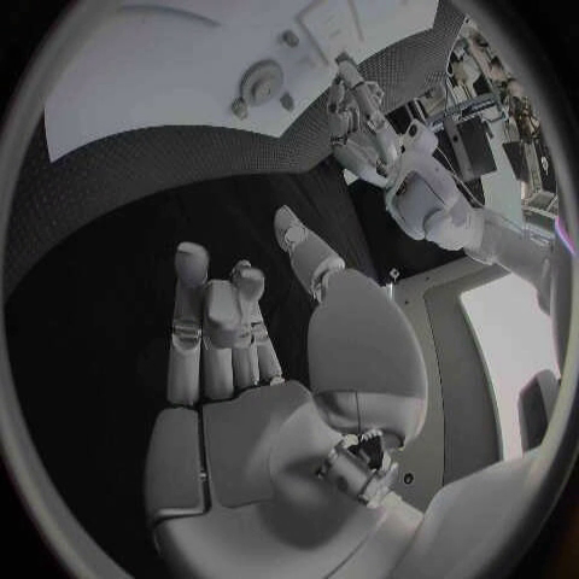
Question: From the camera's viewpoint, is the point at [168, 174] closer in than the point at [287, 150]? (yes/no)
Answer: Yes

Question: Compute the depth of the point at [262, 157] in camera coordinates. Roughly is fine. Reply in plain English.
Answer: The camera sees the point at [262, 157] at a depth of 36 cm.

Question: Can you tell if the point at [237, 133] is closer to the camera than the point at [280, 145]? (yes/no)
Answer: Yes

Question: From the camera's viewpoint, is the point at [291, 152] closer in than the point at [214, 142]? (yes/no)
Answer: No

